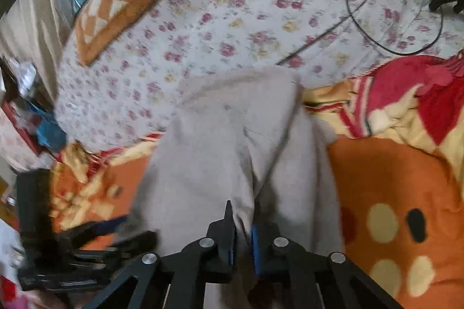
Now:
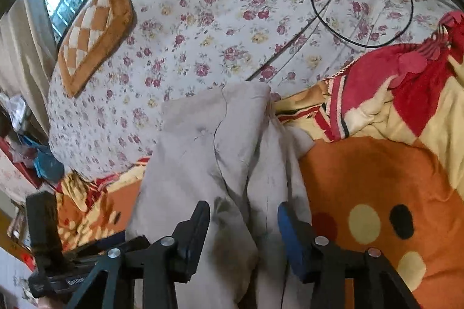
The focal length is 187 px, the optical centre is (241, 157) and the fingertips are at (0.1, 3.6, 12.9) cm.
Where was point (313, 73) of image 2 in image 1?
[340, 70]
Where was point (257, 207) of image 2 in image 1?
[281, 194]
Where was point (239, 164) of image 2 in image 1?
[268, 146]
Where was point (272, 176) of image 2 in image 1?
[301, 163]
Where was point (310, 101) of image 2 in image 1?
[335, 96]
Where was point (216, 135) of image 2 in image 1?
[246, 115]
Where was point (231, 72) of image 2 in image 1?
[258, 56]
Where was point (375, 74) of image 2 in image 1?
[402, 80]
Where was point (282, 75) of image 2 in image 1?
[308, 67]
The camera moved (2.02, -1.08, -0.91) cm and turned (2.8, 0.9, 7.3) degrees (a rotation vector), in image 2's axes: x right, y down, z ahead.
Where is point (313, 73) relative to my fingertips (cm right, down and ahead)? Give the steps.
In image 1: (340, 70)
Lens distortion: too large to triangulate
Estimated depth: about 27.8 cm
Right of the camera: about 12.3 cm
Down from the camera: about -14.2 cm
From the fingertips = (right, down, depth) - fingertips = (12.3, -14.2, 27.8) - (0.1, 3.6, 12.9) = (12.2, -17.8, 14.9) cm
Between the fingers? no
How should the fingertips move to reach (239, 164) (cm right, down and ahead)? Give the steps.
In image 1: (268, 146)
Lens distortion: small
Corrected for the turn = (268, 146) rotated by (-2.8, -0.9, -7.3) degrees = (264, 152)
Parallax in x = 264 - 239 = 25 px
Pixels from centre = 264 - 241 = 23 px
Depth = (focal length * move right - pixels from centre * move ahead) / parallax = (187 * 2.02 - 23 * (-0.91)) / 25 = (377.74 - (-20.93)) / 25 = 398.67 / 25 = 15.9 cm
Right of the camera = (x - centre x) * depth / focal length = (239 - 241) * 15.9 / 187 = -0.2 cm
Down from the camera = (y - centre y) * depth / focal length = (164 - 157) * 15.9 / 187 = 0.6 cm
From the fingertips = (right, down, depth) - fingertips = (-0.2, 0.6, 15.9) - (0.1, 3.6, 12.9) = (-0.3, -3.0, 3.0) cm
Between the fingers? no
